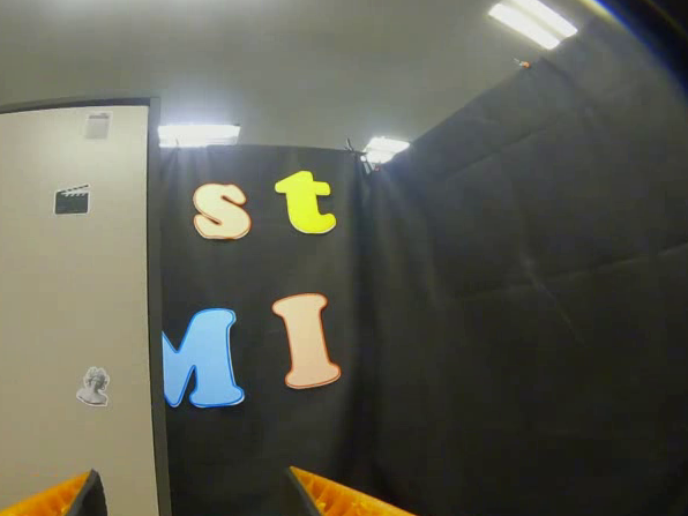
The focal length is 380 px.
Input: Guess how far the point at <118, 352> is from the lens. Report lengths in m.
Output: 0.241
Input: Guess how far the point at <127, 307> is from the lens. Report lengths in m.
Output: 0.256
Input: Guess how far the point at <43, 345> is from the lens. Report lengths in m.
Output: 0.211
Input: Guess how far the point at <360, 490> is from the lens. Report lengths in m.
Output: 0.888
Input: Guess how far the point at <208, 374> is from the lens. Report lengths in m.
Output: 0.855
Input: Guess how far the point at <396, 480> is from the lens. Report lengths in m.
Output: 0.855
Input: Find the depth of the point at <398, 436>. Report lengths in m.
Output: 0.915
